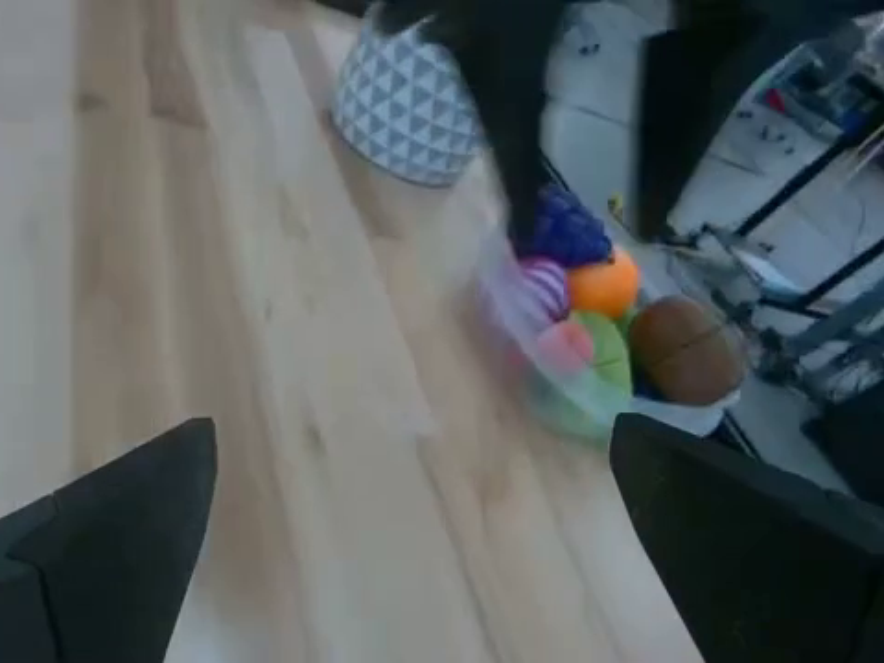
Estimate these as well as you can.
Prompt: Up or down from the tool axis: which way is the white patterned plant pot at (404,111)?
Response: You'd move up.

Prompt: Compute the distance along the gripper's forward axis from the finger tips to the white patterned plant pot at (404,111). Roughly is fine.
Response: That'd be 36 cm.

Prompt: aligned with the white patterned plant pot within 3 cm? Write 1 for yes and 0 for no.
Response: 0

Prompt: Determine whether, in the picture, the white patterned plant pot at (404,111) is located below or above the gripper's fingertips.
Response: In the picture, the white patterned plant pot at (404,111) is above the gripper's fingertips.

